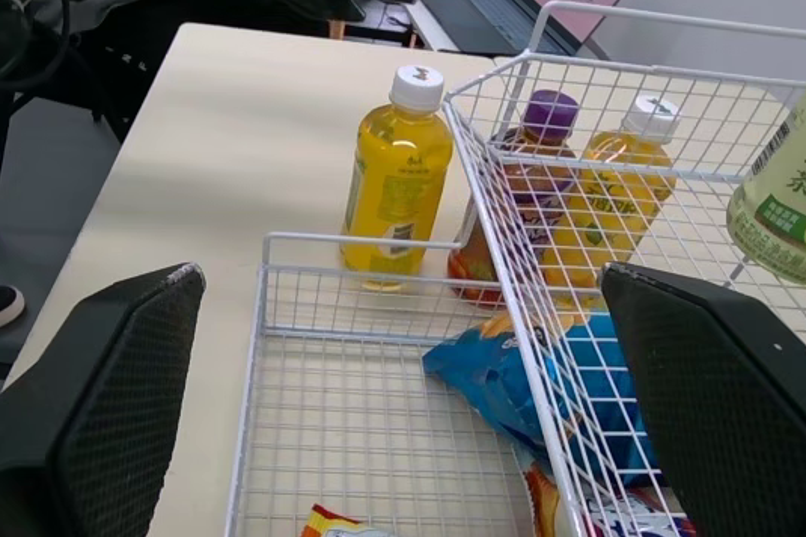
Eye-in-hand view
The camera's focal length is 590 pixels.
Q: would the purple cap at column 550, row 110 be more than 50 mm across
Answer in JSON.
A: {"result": false}
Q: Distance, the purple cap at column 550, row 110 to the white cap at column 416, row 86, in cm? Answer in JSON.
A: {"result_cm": 7.4}
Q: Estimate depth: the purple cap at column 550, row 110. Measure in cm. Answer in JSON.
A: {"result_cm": 29.3}
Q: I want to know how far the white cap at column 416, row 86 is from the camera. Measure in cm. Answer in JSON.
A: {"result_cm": 32.5}
